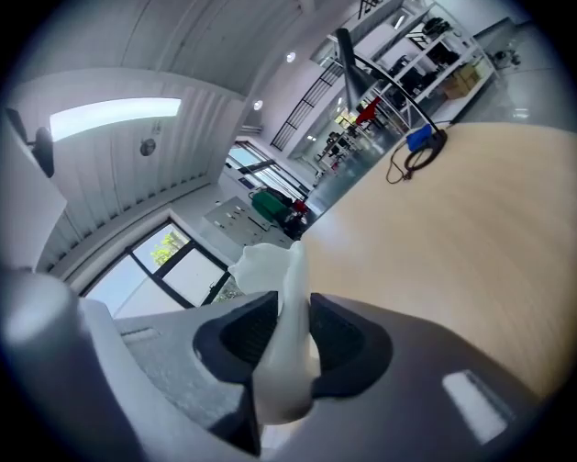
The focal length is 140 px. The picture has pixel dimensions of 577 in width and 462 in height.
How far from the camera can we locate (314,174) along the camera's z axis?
5.21 metres

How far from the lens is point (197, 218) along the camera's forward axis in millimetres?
2205

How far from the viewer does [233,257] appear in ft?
6.83

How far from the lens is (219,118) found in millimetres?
1843

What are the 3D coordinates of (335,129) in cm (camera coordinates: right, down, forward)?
(178.0, -388.7, 446.2)

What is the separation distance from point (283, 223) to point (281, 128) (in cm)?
414.6

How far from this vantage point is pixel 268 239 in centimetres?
227.4

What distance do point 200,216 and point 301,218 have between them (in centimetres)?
230.3

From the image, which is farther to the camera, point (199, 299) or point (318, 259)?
point (199, 299)

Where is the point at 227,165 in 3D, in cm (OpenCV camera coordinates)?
(-176.5, -183.8, 357.1)

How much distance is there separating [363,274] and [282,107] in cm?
635.5

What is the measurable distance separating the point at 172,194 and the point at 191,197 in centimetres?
35.8

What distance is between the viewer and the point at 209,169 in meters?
2.65

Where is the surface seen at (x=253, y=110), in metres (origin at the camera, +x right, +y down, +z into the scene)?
(-1.483, -4.902, 4.534)

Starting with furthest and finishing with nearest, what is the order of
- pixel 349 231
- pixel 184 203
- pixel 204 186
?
pixel 204 186, pixel 184 203, pixel 349 231

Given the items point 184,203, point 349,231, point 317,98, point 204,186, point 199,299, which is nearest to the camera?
point 349,231

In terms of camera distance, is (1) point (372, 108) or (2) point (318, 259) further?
(1) point (372, 108)

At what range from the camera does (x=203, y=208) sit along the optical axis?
238.7cm

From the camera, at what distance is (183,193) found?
2.19 metres

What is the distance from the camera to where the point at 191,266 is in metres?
1.97

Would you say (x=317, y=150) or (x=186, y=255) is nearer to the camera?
(x=186, y=255)

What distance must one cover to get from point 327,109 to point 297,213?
4.39 meters

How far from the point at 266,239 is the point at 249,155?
4122mm
